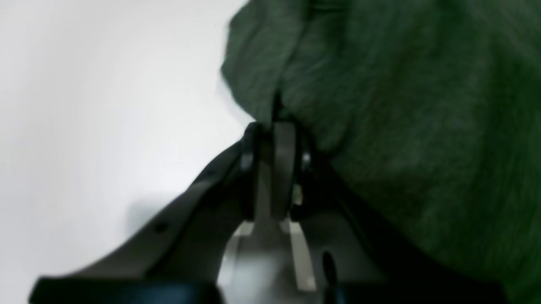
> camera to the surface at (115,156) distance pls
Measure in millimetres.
about 103 millimeters
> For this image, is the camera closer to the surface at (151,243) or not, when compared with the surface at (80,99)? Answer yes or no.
yes
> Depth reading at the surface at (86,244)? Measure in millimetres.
about 106 millimeters
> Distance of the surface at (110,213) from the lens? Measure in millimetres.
about 105 millimeters
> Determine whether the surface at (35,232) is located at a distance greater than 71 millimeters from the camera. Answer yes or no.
yes
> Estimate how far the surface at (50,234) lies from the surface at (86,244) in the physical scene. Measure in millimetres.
about 17 millimeters
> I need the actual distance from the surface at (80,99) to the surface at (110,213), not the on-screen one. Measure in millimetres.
about 52 millimeters
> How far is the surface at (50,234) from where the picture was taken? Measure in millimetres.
about 104 millimeters
